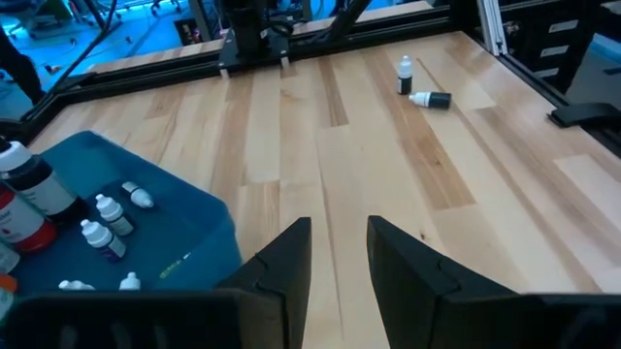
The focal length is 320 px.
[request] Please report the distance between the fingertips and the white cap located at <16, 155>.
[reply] 334 millimetres
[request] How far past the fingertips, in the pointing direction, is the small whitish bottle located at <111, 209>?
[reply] 171 millimetres
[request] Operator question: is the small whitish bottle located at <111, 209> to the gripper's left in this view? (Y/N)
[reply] Y
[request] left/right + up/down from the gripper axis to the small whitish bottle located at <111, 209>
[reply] 202 millimetres to the left, 75 millimetres down
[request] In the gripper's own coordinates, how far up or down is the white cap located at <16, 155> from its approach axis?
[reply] 23 millimetres down
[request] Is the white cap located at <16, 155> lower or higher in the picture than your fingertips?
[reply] higher
